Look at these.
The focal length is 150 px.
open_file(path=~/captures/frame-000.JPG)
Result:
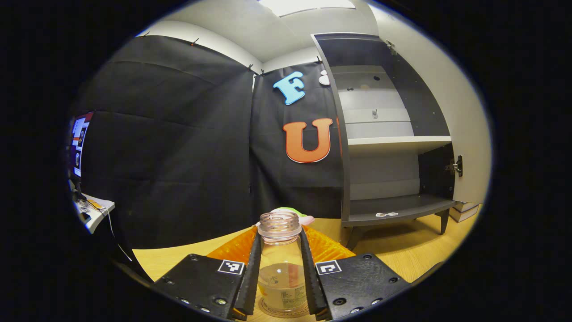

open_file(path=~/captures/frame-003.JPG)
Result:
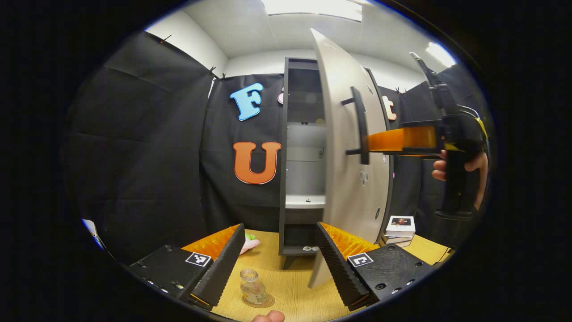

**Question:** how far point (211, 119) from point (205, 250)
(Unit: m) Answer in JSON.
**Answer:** {"answer_m": 1.139}

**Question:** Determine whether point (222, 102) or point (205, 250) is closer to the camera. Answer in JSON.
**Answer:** {"answer": "point (205, 250)"}

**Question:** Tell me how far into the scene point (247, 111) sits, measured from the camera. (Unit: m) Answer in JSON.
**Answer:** {"answer_m": 1.039}

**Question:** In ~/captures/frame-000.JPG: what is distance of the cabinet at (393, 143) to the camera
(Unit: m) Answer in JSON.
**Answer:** {"answer_m": 0.268}

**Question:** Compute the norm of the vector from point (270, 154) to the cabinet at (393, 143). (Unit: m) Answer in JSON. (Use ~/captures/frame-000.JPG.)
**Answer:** {"answer_m": 0.798}

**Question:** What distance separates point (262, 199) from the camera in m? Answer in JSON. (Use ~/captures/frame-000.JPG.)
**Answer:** {"answer_m": 0.974}

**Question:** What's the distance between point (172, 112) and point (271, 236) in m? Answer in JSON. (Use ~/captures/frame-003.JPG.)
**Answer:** {"answer_m": 1.129}

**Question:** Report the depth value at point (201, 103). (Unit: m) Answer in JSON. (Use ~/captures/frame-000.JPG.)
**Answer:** {"answer_m": 0.777}

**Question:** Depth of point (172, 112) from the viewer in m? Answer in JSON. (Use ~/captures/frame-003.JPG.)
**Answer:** {"answer_m": 0.686}

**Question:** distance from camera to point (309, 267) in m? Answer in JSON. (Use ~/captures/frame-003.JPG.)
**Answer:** {"answer_m": 0.444}

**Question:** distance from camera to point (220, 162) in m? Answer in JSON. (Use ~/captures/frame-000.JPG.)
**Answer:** {"answer_m": 0.865}

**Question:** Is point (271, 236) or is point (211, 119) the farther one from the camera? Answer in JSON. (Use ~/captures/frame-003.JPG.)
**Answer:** {"answer": "point (211, 119)"}

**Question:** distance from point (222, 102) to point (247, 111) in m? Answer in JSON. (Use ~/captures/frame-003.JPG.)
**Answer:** {"answer_m": 0.258}

